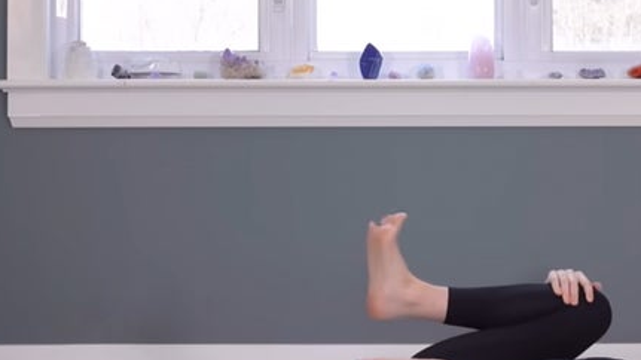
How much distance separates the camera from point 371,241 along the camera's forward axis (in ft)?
8.56

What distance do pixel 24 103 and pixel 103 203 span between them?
0.34m

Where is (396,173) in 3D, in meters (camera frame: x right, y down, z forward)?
(0.21, -0.02, 3.55)

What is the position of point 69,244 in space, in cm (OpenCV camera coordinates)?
(-68, 18, 359)

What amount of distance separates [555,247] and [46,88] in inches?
56.2

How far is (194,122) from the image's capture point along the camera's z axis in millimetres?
3552

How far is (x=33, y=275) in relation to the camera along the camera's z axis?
3.60 m

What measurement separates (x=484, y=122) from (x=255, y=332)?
841 millimetres

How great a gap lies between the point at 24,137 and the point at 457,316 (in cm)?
151

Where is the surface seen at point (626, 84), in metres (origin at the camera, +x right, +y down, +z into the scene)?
(0.81, -0.26, 3.45)

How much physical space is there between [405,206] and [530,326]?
1.02 meters

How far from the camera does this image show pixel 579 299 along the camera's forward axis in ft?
8.47

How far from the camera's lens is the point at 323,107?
352 centimetres

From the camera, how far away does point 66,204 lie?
3.60 m

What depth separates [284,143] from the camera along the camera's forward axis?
3.56 metres

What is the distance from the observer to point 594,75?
11.6 ft

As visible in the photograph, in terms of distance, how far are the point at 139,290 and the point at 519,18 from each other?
1280 mm

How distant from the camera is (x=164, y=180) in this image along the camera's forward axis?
358cm
